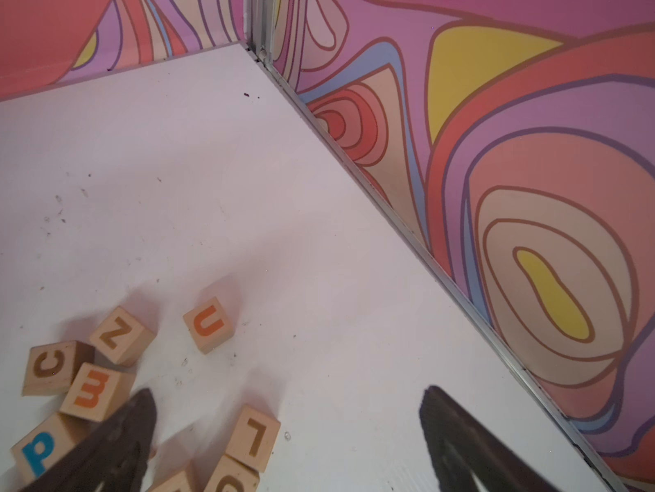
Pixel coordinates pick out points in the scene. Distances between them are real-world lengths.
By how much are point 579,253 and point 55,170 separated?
503 mm

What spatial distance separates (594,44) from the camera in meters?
0.203

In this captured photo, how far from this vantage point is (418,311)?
0.300m

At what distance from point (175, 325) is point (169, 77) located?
321 mm

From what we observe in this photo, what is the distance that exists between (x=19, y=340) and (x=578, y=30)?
462 millimetres

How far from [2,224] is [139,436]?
29.8 cm

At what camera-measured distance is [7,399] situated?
176 millimetres

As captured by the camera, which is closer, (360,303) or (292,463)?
(292,463)

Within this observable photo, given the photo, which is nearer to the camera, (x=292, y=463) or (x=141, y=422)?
(x=141, y=422)

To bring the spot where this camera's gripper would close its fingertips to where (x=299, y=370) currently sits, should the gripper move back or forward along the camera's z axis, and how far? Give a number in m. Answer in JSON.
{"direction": "forward", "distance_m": 0.148}

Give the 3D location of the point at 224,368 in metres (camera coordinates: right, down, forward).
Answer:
(-0.089, 0.098, 0.225)

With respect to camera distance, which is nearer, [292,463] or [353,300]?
[292,463]

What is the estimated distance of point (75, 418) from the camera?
0.170 metres

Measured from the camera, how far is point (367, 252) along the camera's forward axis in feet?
1.035

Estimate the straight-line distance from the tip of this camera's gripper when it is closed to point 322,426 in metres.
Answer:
0.161

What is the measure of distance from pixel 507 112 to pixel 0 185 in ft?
1.583

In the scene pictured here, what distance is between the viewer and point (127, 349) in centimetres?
18.7

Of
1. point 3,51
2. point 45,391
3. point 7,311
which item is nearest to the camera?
point 45,391

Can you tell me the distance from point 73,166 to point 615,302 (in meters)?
0.519

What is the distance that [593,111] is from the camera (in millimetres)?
217

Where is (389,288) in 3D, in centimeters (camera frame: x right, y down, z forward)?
(6.3, 4.2, 30.3)

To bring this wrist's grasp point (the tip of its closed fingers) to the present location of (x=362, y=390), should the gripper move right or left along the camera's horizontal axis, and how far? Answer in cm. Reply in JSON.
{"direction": "right", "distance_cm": 4.1}

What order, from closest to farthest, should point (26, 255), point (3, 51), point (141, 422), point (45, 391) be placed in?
1. point (141, 422)
2. point (45, 391)
3. point (26, 255)
4. point (3, 51)

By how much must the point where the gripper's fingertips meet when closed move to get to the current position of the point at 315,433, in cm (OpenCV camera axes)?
(0.1, 9.3, 13.1)

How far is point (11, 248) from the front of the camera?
0.712 feet

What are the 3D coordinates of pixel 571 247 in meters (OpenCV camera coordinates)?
(0.202, 0.001, 0.258)

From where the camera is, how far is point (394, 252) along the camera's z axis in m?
0.325
